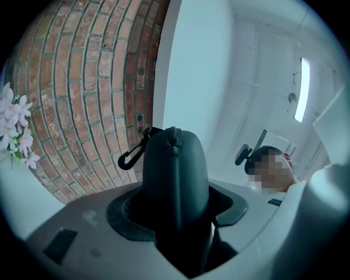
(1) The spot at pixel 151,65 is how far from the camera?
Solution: Close to 345 millimetres.
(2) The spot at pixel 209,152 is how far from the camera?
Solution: Close to 2152 millimetres.
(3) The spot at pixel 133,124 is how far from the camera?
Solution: Close to 424 millimetres.
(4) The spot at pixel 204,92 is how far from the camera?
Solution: Close to 652 millimetres.
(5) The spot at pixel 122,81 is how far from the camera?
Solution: Close to 285 millimetres.
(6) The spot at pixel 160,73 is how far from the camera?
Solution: Close to 325 millimetres.
